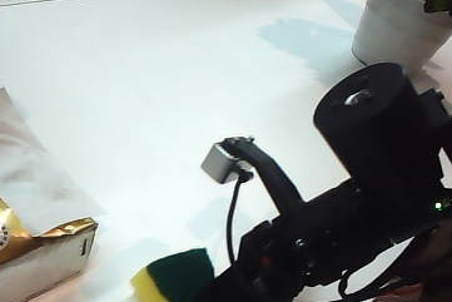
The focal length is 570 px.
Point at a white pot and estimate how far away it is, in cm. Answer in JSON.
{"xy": [403, 34], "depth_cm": 86.8}
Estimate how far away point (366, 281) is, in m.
0.550
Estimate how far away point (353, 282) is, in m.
0.542
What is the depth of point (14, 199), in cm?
39.1
